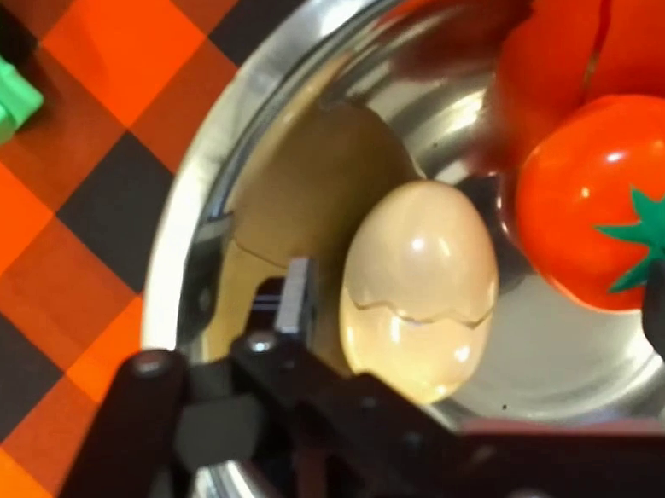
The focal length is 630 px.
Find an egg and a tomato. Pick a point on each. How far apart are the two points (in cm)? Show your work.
Egg: pixel (418, 280), depth ≈ 15.8 cm
Tomato: pixel (631, 187), depth ≈ 15.0 cm
Difference in the image plane ≈ 5.5 cm
Depth difference = 15.8 - 15.0 = 0.8 cm
Distance = sqrt(difference in the image plane^2 + depth difference^2) = sqrt(5.5^2 + 0.8^2) = 5.6 cm
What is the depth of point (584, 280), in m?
0.16
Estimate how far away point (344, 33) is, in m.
0.12
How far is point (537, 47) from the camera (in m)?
0.16
